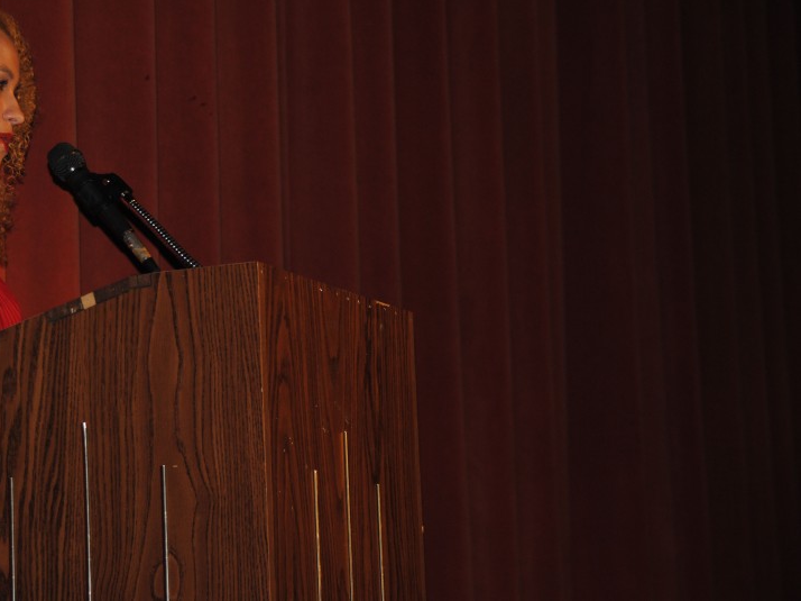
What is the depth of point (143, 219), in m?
4.468
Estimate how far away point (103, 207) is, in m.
4.468
